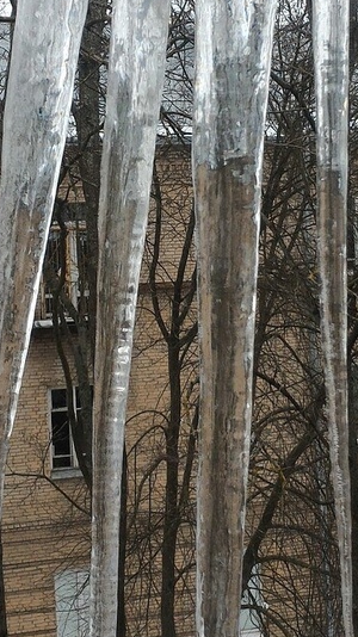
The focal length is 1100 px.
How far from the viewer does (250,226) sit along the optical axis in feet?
3.71

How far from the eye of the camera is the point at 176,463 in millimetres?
8714

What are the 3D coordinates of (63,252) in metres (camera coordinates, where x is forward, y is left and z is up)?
(9.95, 1.05, 0.61)

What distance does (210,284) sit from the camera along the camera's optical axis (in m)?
1.13

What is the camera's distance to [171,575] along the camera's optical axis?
915cm

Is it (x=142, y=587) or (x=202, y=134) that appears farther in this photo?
(x=142, y=587)

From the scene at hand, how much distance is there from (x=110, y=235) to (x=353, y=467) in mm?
7179

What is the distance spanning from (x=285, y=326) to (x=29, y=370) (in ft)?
20.1

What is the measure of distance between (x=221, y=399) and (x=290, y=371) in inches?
296

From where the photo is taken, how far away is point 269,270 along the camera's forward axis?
755 cm

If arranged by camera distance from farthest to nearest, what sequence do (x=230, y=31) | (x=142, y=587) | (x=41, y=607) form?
(x=41, y=607), (x=142, y=587), (x=230, y=31)

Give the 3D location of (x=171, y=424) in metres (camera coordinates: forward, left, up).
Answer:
(8.77, 0.06, -0.83)

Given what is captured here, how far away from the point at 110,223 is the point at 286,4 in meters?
6.22

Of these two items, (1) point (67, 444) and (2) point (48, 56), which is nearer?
(2) point (48, 56)

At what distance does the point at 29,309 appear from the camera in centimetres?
114

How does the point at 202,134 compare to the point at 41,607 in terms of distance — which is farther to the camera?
the point at 41,607

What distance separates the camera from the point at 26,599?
14263mm

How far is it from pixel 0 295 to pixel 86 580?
10.1m

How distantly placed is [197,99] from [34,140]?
0.58 feet

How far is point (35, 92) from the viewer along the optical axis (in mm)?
1154

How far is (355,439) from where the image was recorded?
8.14 meters

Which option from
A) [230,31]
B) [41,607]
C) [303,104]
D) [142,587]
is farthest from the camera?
[41,607]

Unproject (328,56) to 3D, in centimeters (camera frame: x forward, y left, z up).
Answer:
(115, -16, 28)
